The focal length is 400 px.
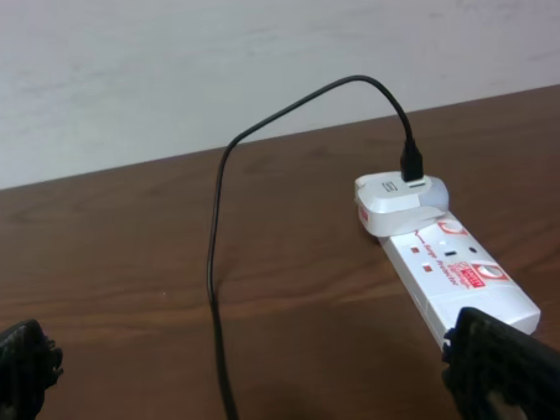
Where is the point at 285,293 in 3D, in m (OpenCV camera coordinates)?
(0.004, 0.069, 0.336)

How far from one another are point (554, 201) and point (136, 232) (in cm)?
41.6

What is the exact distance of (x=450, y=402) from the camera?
24.5 cm

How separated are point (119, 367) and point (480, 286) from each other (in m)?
0.263

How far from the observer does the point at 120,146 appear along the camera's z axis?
0.585 m

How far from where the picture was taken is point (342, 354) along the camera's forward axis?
0.921 ft

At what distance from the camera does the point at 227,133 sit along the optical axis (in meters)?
0.594

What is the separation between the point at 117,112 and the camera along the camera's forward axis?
1.823 ft

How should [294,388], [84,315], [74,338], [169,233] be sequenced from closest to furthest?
[294,388], [74,338], [84,315], [169,233]

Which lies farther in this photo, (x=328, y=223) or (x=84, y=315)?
(x=328, y=223)

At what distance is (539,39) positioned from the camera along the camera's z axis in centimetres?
58.8

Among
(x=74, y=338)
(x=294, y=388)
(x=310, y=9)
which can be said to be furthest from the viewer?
(x=310, y=9)

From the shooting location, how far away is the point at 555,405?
0.069 m

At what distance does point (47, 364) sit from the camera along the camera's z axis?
8.5cm

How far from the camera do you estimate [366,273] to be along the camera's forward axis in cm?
34.3

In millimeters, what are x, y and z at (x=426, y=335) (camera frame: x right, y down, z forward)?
(99, 85, 285)

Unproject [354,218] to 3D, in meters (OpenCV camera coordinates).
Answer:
(0.073, 0.009, 0.410)

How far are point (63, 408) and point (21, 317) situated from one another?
0.417 ft

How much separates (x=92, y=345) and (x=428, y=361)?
9.95 inches

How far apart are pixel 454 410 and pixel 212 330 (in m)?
0.170

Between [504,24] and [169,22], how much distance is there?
45.4 centimetres

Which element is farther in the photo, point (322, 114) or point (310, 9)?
point (322, 114)

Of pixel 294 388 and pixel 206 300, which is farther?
pixel 206 300
